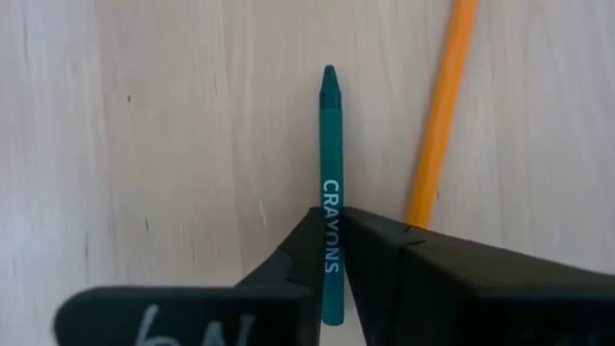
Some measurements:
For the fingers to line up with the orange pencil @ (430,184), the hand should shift 3 centimeters to the right.
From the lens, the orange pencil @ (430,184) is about 10 centimeters away.
